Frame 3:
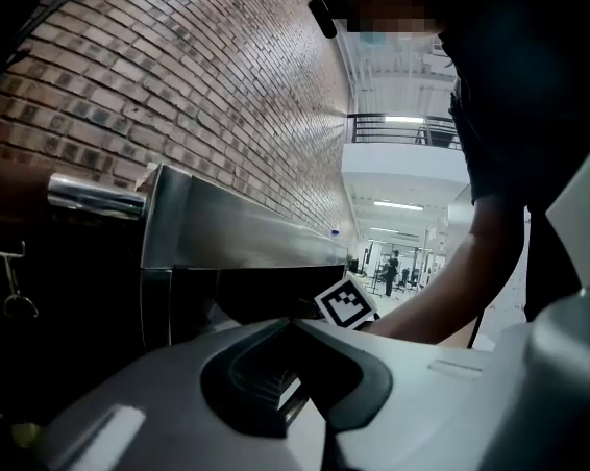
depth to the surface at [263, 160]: 3 feet
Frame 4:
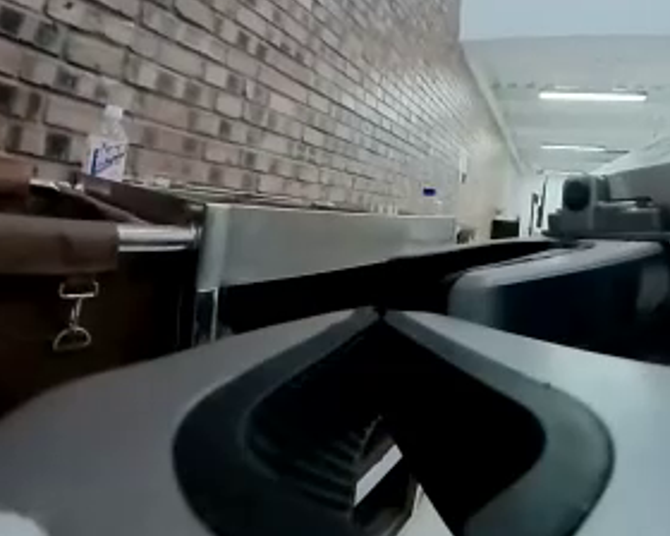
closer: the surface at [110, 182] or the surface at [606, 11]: the surface at [110, 182]
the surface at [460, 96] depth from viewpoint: 9 feet
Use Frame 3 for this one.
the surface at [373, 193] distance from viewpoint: 11 feet
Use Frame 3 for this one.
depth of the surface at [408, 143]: 8 feet
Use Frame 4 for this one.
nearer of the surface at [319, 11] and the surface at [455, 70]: the surface at [319, 11]
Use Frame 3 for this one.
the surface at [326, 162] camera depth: 6 feet
